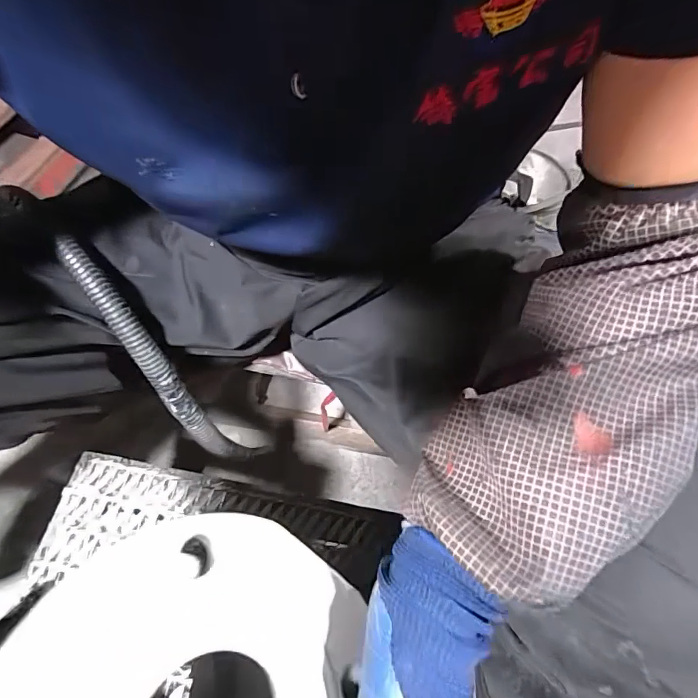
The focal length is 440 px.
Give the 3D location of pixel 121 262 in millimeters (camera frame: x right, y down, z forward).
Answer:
(-175, -67, 337)

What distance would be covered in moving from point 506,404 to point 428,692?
0.408ft

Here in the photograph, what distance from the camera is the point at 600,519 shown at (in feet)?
0.578

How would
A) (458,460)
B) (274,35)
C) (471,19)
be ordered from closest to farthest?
(471,19) → (274,35) → (458,460)

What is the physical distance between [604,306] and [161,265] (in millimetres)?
315

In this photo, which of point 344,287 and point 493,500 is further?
point 344,287

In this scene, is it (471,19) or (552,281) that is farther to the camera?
(552,281)

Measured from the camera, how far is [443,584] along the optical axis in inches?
7.57

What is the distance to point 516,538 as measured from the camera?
0.604 ft

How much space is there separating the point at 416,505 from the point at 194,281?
249mm

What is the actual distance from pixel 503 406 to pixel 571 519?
2.10 inches

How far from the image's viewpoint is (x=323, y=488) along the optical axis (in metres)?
0.630

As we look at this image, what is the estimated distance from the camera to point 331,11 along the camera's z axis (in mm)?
167

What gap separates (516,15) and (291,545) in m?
0.250

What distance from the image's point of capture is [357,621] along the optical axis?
0.749ft

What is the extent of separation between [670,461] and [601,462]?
2.7 centimetres

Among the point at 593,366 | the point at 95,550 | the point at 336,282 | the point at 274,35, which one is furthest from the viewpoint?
the point at 95,550

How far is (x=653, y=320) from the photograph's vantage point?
0.194m

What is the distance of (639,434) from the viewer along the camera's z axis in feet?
0.619

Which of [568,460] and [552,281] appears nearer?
[568,460]

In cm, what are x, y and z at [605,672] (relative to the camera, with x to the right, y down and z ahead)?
(12.1, 15.3, 20.8)

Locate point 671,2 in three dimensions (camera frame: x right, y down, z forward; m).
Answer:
(0.105, -0.113, 0.143)

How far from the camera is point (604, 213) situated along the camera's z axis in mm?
201
